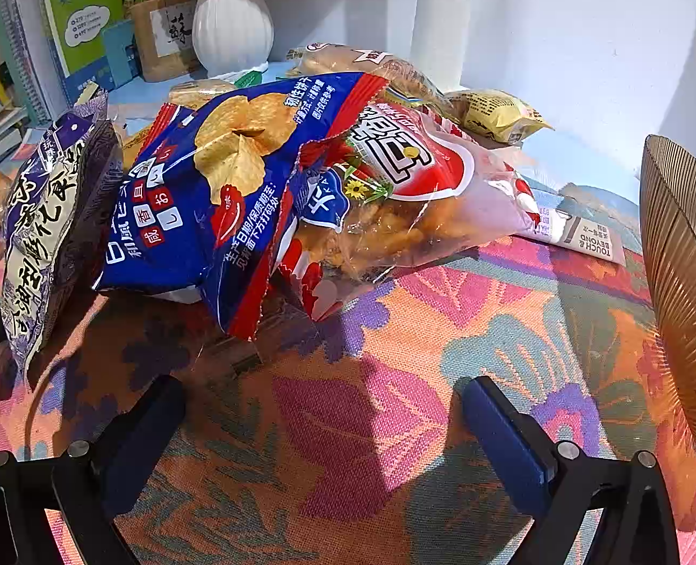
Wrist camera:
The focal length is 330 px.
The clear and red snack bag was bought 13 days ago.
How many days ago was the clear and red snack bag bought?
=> It was bought 13 days ago.
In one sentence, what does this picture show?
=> A black two-fingered gripper faces a pile of packaged snacks on a brightly patterned floral cloth, with a white ribbed object and books in the background.
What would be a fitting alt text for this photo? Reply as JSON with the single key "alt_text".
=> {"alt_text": "Snack packets piled on a colorful floral cloth in front of a two-jawed robotic gripper"}
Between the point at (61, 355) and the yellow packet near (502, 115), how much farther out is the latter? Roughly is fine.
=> Looks like 8 centimetres.
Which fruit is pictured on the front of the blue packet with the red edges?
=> The blue packet doesn't picture a fruit; it shows golden, cracker-like snacks.
